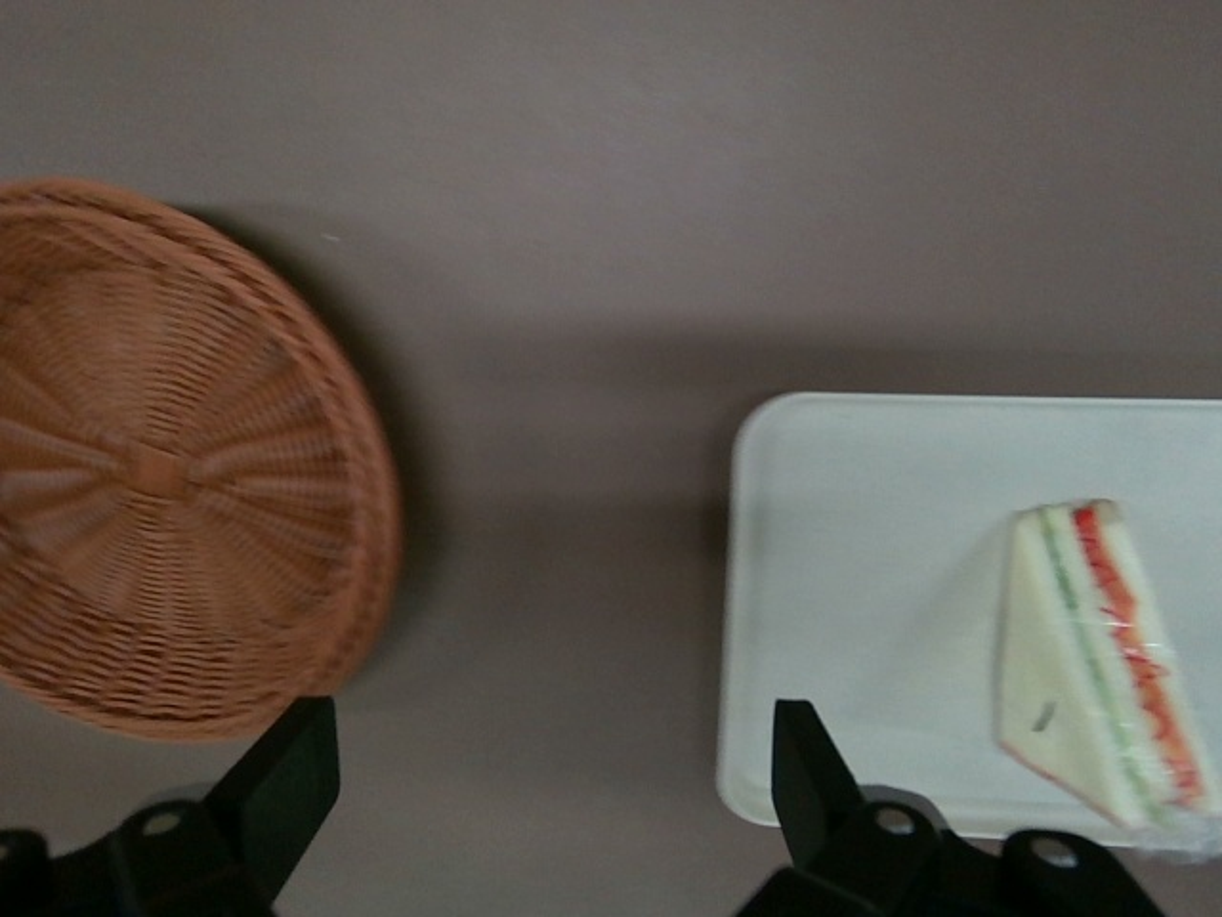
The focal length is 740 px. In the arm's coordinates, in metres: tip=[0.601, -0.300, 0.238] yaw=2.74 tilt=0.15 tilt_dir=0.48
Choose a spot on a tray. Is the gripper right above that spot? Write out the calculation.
Tray: pixel (860, 575)
Spot straight below the gripper: (632, 443)
Error right in the image ≈ 0.123 m
Error up in the image ≈ -0.073 m
Image right, in the arm's axes = (cos(yaw), sin(yaw)) = (cos(2.74), sin(2.74)) = (-0.920, 0.391)
Image up, in the arm's axes = (-sin(yaw), cos(yaw)) = (-0.391, -0.920)
Move = error right × image right + error up × image up = 0.123 × (-0.920, 0.391) + (-0.073) × (-0.391, -0.920) = (-0.085, 0.115) m
Goal = tip + move = (0.601, -0.300) + (-0.085, 0.115) = (0.516, -0.185) m
Distance to move = √((-0.085)² + 0.115²) = 0.143 m
Lined up (within 0.02 m)? 0.143 ≥ 0.02, so no
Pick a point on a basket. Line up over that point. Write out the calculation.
Basket: pixel (174, 461)
Spot straight below the gripper: (632, 443)
Error right in the image ≈ -0.248 m
Error up in the image ≈ -0.010 m
Image right, in the arm's axes = (cos(yaw), sin(yaw)) = (cos(2.74), sin(2.74)) = (-0.920, 0.391)
Image up, in the arm's axes = (-sin(yaw), cos(yaw)) = (-0.391, -0.920)
Move = error right × image right + error up × image up = -0.248 × (-0.920, 0.391) + (-0.010) × (-0.391, -0.920) = (0.232, -0.088) m
Goal = tip + move = (0.601, -0.300) + (0.232, -0.088) = (0.833, -0.388) m
Distance to move = √(0.232² + (-0.088)²) = 0.248 m
Lined up before the move (within 0.02 m)? 0.248 ≥ 0.02, so no
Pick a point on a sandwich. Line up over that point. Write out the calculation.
Sandwich: pixel (1106, 660)
Spot straight below the gripper: (632, 443)
Error right in the image ≈ 0.223 m
Error up in the image ≈ -0.086 m
Image right, in the arm's axes = (cos(yaw), sin(yaw)) = (cos(2.74), sin(2.74)) = (-0.920, 0.391)
Image up, in the arm's axes = (-sin(yaw), cos(yaw)) = (-0.391, -0.920)
Move = error right × image right + error up × image up = 0.223 × (-0.920, 0.391) + (-0.086) × (-0.391, -0.920) = (-0.172, 0.166) m
Goal = tip + move = (0.601, -0.300) + (-0.172, 0.166) = (0.429, -0.134) m
Distance to move = √((-0.172)² + 0.166²) = 0.239 m
Lined up before the move (within 0.02 m)? 0.239 ≥ 0.02, so no
